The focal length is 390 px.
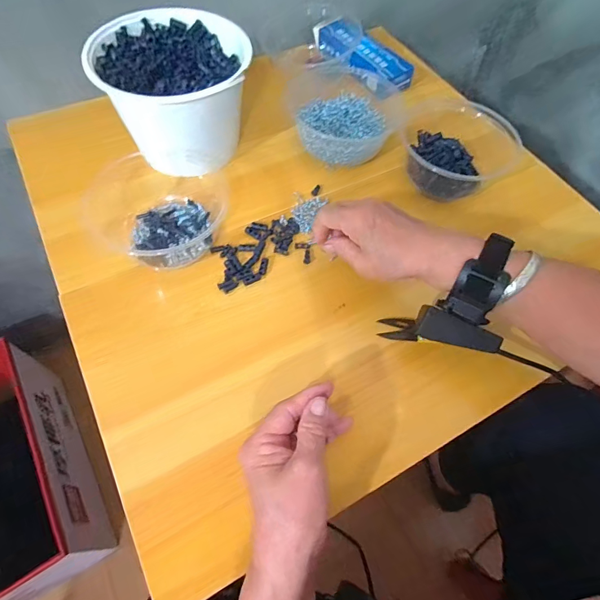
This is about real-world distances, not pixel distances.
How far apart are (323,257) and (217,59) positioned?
268mm

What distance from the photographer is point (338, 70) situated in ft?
1.850

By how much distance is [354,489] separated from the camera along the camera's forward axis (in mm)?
315

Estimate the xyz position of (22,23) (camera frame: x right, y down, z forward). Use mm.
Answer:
(-326, -324, 464)

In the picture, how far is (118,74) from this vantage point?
409 millimetres

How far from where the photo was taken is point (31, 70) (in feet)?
1.613

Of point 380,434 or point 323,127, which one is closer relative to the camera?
point 380,434

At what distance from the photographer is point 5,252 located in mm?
620

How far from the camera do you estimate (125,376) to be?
350mm

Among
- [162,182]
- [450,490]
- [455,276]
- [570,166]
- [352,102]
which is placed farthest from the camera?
[570,166]

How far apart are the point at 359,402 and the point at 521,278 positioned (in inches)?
6.58

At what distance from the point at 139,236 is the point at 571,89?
0.850m

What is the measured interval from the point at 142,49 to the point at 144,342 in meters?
0.328

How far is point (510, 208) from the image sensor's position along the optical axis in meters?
0.485

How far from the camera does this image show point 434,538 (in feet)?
2.427

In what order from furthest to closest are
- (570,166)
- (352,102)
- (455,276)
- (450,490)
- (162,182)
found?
1. (570,166)
2. (450,490)
3. (352,102)
4. (162,182)
5. (455,276)

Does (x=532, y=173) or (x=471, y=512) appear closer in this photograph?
(x=532, y=173)

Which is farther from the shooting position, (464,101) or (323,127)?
(464,101)

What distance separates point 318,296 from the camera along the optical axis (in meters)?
0.408

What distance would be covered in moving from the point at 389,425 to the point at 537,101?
0.834 meters

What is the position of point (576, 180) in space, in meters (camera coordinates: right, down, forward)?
(0.599, -0.258, 0.850)

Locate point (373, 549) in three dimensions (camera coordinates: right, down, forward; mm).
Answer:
(140, 479, 737)

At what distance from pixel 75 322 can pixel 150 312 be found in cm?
6.8
